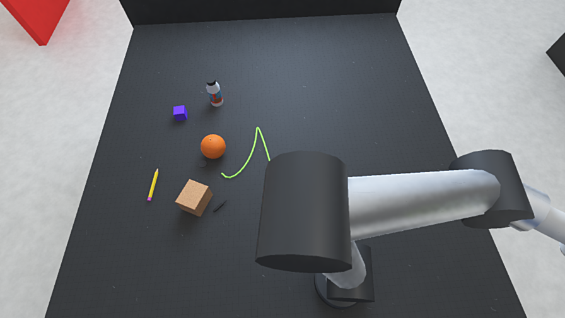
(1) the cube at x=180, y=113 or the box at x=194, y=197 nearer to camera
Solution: The box sits closer.
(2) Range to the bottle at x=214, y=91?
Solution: The camera is 0.929 meters from the bottle at x=214, y=91.
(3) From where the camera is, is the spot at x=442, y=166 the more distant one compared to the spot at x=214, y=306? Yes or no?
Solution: Yes.
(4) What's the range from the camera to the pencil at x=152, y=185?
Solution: The camera is 0.831 meters from the pencil at x=152, y=185.
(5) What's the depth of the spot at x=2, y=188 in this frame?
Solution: About 1.677 meters.
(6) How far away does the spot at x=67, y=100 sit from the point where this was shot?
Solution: About 2.017 meters from the camera.
